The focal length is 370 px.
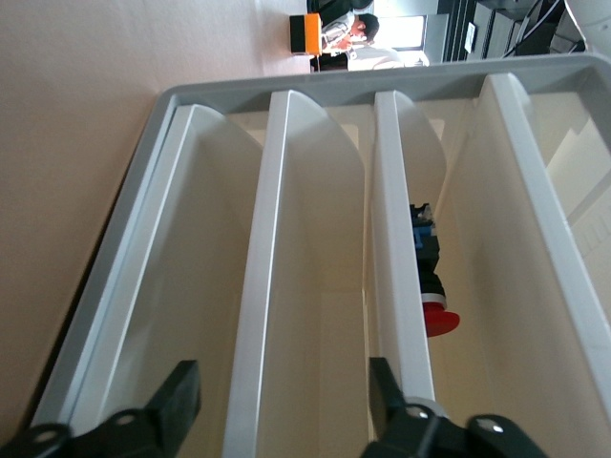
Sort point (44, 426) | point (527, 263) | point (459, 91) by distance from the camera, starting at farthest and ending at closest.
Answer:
point (459, 91) → point (527, 263) → point (44, 426)

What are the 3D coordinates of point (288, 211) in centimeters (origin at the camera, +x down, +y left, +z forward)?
(-1.3, 1.2, 22.8)

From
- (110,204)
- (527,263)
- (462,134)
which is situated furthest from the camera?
(462,134)

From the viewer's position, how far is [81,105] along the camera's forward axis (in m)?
0.174

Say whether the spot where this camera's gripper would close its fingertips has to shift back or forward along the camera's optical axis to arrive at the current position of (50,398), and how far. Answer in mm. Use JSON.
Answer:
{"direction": "back", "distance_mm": 19}

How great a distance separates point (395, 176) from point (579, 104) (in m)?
0.144

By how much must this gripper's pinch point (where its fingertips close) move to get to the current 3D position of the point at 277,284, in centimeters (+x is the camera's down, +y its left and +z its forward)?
(-3.6, 0.5, 2.0)

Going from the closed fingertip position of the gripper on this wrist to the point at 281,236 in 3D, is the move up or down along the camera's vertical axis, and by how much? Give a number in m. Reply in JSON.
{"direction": "up", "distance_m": 0.061}

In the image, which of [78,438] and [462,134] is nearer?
[78,438]

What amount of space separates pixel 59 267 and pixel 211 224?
0.117 metres

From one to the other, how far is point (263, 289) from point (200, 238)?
0.103 metres

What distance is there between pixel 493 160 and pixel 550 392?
12.5 centimetres

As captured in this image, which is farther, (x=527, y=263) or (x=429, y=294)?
(x=429, y=294)

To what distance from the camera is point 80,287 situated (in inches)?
6.85

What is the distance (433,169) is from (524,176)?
0.110 metres

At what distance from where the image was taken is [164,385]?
131mm

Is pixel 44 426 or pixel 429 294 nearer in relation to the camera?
pixel 44 426

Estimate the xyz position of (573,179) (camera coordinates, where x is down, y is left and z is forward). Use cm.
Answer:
(-3.6, -17.7, 24.5)

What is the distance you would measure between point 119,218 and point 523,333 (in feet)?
0.692

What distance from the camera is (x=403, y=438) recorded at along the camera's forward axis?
0.097m

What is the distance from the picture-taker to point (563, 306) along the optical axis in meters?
0.147

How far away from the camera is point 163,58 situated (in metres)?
0.255

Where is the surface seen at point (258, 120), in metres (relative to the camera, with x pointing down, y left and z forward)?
(-0.080, 0.036, 0.264)

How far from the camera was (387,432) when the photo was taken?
0.326 feet

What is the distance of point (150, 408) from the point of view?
0.117 metres

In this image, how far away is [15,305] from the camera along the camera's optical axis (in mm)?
138

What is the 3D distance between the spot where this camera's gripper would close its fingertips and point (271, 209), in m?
0.079
